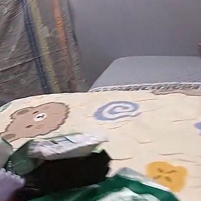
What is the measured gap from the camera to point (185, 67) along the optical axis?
4.850 ft

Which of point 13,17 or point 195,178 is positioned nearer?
point 195,178

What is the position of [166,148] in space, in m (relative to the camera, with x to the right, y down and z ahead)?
(0.103, 0.072, 0.342)

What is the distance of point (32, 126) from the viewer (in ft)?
1.779

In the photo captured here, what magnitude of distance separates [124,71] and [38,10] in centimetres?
77.4

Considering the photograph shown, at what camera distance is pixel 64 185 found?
247 millimetres

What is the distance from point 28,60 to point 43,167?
1.547 meters

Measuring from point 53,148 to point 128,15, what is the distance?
1949 millimetres

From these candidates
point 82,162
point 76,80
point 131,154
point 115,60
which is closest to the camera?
point 82,162

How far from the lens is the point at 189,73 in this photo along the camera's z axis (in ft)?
4.306

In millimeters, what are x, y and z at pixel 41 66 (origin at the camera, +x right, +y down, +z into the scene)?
(-440, -264, 1678)

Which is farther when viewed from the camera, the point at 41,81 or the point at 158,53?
the point at 158,53

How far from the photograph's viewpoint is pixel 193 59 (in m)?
1.759

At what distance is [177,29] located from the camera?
192.0cm

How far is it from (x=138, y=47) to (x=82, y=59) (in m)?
0.527

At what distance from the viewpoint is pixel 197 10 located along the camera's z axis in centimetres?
182.3

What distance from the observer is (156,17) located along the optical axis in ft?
6.313
